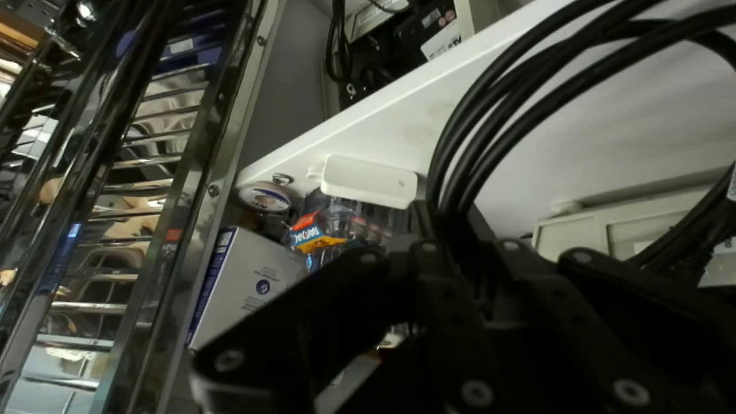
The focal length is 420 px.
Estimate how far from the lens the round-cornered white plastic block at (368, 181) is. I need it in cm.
Estimated at 30.8 centimetres.

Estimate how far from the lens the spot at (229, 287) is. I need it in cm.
Estimated at 33.4 centimetres.

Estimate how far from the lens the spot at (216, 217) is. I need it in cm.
Estimated at 36.0 centimetres.

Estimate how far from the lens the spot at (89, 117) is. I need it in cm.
Estimated at 47.9 centimetres.

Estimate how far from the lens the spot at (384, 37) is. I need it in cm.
Estimated at 47.6 centimetres.

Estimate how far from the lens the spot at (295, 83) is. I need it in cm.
Estimated at 51.0 centimetres.

